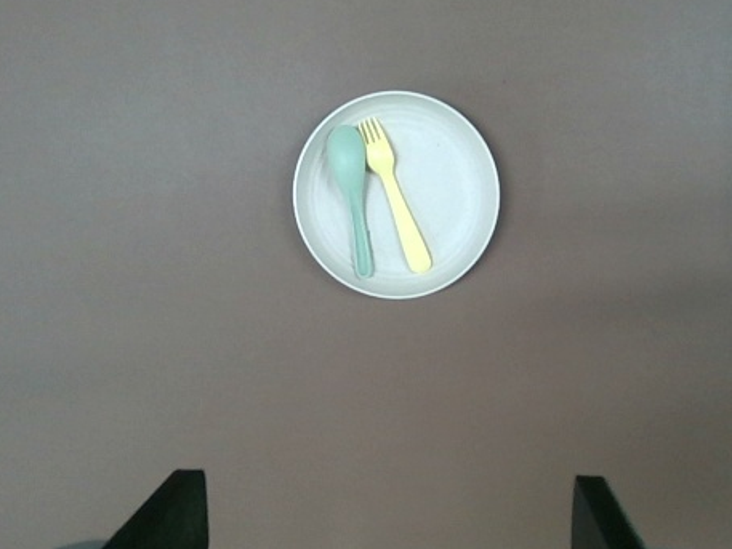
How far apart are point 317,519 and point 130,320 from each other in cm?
29.4

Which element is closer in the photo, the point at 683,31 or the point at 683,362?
the point at 683,31

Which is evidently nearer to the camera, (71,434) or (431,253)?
(431,253)

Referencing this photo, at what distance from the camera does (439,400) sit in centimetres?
65.4

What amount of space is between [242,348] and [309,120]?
24.5 cm

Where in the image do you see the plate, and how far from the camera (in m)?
[457, 175], 0.610 m

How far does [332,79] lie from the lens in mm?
610

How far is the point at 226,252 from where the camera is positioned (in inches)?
25.64

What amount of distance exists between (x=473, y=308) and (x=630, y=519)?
0.296 meters

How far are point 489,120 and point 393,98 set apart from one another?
0.096 m

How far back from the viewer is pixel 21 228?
0.669 metres

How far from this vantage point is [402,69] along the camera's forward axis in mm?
601

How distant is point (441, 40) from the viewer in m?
0.592

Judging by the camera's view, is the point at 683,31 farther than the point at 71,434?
No

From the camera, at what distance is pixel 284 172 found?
631 millimetres

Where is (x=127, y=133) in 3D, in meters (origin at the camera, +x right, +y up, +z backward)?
(-0.235, 0.140, -0.640)

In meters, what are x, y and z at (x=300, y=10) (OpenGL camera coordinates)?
(-0.062, 0.252, -0.601)

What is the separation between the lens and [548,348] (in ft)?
2.071
